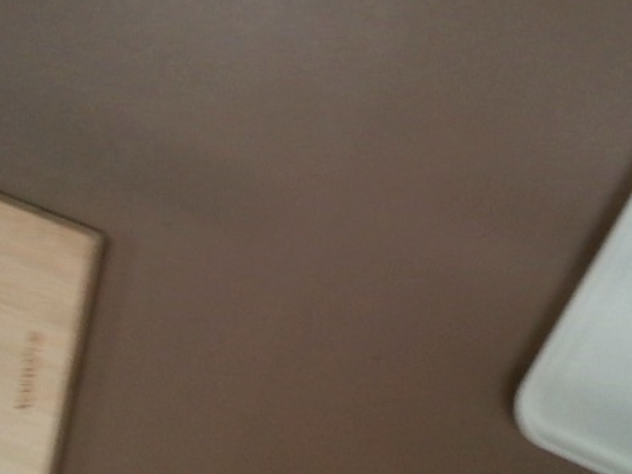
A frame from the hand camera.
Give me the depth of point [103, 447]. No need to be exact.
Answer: roughly 19 inches
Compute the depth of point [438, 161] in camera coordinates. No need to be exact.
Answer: roughly 15 inches
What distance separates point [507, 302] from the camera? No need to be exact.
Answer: roughly 15 inches
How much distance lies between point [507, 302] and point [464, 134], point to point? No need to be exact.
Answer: roughly 4 inches
